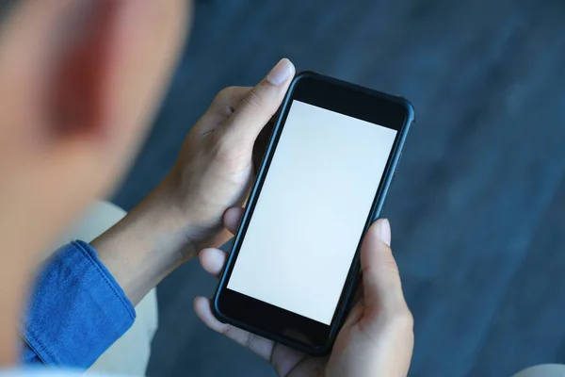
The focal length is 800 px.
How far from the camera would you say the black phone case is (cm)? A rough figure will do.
41

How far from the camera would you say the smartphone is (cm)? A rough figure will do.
42

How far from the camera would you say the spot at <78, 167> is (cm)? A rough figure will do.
21

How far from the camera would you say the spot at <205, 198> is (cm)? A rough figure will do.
45

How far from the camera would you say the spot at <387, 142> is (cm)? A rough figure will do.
41

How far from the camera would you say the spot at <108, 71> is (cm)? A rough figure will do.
20

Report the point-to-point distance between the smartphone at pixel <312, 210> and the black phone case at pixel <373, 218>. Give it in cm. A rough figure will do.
3

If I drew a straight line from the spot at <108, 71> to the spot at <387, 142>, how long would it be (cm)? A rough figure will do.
23

